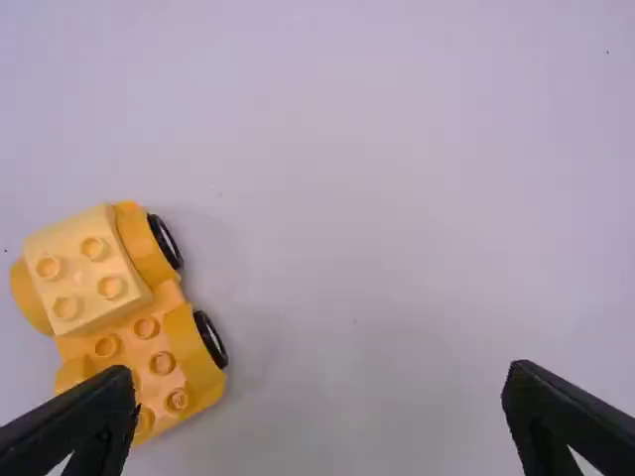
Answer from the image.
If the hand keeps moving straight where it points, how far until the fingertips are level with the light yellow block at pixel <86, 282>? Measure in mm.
52 millimetres
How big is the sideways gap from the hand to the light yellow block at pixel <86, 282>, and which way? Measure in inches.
3.4 inches to the left
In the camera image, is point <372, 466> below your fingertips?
yes
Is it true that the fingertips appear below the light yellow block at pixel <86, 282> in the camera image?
yes
